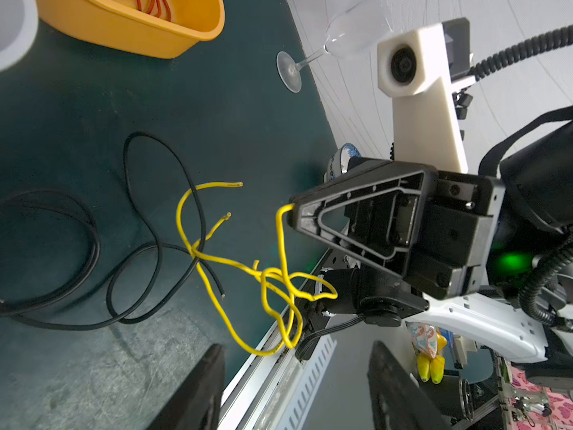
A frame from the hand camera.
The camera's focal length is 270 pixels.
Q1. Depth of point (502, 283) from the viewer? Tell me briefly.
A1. Maybe 8.8 inches.

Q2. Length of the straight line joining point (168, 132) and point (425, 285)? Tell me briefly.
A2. I'd say 10.1 inches.

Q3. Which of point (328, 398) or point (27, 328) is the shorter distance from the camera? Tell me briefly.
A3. Point (27, 328) is the nearer one.

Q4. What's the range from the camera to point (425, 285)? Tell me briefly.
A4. Maybe 6.0 inches.

